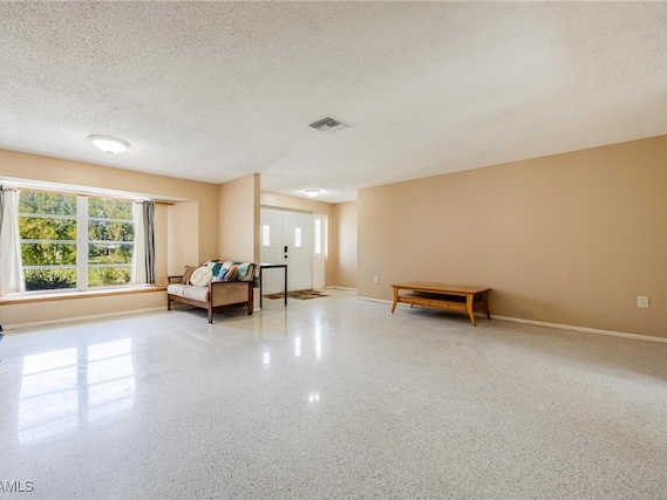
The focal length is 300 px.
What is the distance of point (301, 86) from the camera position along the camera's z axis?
2317mm

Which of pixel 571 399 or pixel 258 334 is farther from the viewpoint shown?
pixel 258 334

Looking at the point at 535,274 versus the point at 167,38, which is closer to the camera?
the point at 167,38

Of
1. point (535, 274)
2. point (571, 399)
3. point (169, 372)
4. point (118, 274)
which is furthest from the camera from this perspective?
point (118, 274)

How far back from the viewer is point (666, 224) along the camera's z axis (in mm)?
3361

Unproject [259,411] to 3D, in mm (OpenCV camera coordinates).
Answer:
(-479, 1043, 1907)

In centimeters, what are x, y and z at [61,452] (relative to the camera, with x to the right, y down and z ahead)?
(-140, 104, 150)

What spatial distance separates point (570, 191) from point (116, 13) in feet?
16.0

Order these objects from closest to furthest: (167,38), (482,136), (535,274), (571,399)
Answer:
1. (167,38)
2. (571,399)
3. (482,136)
4. (535,274)

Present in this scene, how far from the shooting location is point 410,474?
1387 mm

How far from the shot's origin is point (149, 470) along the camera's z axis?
1388 mm

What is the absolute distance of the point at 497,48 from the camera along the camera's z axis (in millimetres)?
1924

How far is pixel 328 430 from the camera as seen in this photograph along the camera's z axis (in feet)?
5.63

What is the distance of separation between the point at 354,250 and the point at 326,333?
4.19m

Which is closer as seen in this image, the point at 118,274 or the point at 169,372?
the point at 169,372

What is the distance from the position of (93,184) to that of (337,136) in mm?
3748

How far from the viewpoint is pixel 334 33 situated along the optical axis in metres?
1.76

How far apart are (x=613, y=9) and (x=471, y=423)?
2443mm

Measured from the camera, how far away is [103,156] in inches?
156

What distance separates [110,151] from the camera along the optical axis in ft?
11.1

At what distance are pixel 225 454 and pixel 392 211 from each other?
497 centimetres

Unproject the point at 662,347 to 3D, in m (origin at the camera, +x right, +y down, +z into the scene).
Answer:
(3.46, 1.02, 3.21)

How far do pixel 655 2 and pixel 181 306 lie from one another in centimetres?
632
